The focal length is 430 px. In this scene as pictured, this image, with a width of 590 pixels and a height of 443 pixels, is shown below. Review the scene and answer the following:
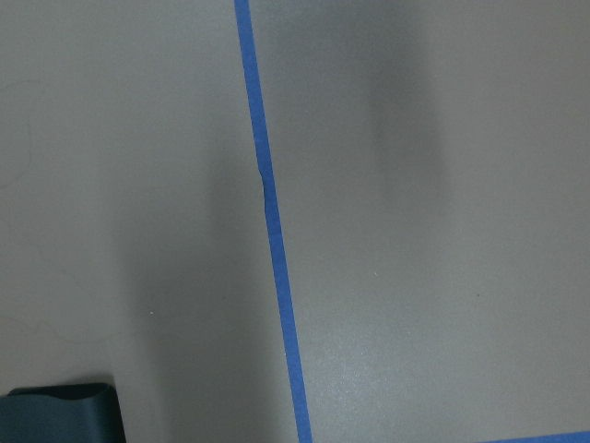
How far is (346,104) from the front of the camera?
29.7 centimetres

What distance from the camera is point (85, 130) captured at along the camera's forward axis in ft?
1.02

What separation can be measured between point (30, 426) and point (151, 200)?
0.19 meters

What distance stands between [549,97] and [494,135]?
44 mm

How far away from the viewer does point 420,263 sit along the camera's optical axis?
0.989 feet

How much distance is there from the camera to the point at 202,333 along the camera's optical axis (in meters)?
0.32

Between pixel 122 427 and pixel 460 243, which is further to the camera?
pixel 122 427

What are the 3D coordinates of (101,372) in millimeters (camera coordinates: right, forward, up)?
(-148, 324, -116)

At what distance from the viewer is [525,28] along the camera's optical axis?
285mm

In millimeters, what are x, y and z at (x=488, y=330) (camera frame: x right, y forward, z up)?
(137, 301, -79)

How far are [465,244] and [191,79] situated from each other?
226 mm

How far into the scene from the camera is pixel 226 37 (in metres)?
0.30

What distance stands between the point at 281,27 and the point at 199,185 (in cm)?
12.5

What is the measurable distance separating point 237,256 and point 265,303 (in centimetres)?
4.0

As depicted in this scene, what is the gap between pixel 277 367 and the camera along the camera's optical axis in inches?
12.36

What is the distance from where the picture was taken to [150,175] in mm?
311

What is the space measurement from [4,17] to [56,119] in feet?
0.27

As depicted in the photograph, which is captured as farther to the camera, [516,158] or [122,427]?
[122,427]

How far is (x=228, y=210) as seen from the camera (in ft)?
1.01

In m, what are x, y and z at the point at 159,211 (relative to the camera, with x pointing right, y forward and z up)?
(-0.099, 0.312, 0.006)
